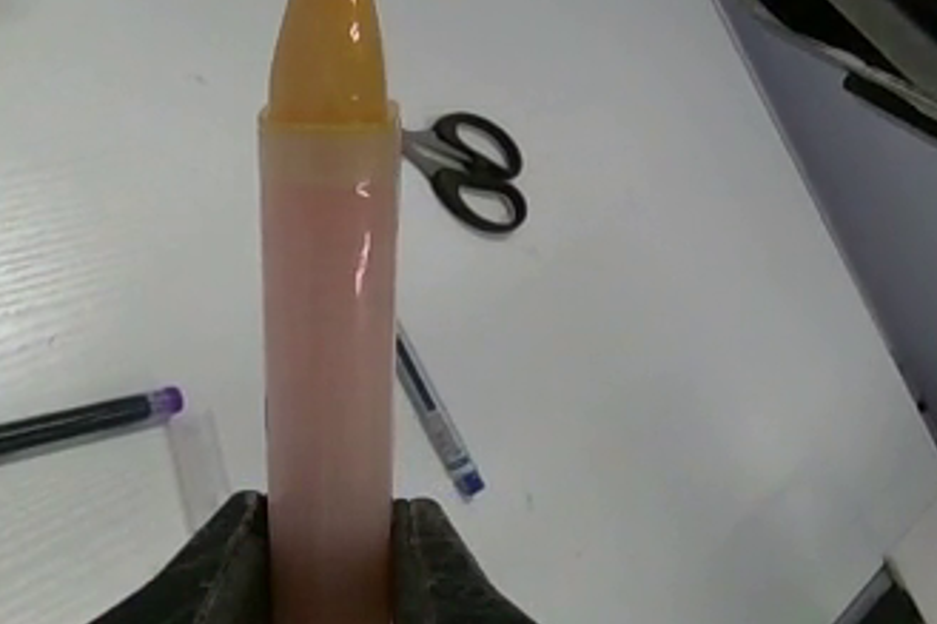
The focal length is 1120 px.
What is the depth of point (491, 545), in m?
0.45
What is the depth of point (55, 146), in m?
0.38
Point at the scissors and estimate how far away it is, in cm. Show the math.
Pixel: (468, 178)
Edges: (436, 119), (519, 225)
Apparent span = √((519 - 436)² + (225 - 119)²) = 135 px
Physical span ≈ 6.2 cm
Distance from the camera = focal length × physical span / apparent span = 1120 × 6.2 / 135 = 51.4 cm
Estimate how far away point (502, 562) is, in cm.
44.7
